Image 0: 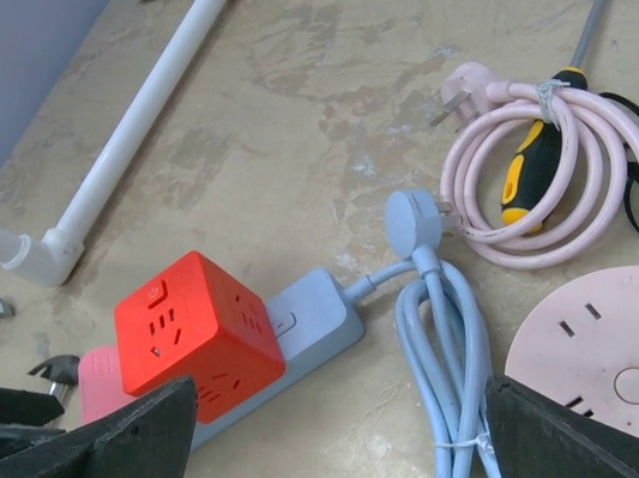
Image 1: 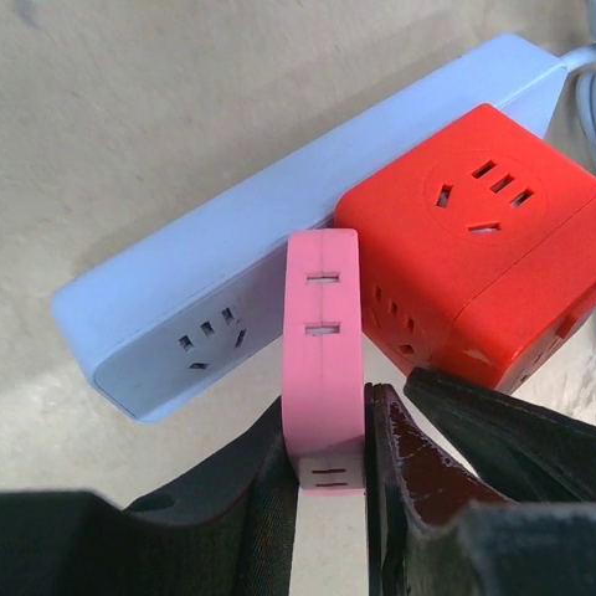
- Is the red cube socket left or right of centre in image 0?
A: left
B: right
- A
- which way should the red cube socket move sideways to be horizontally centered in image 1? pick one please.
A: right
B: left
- B
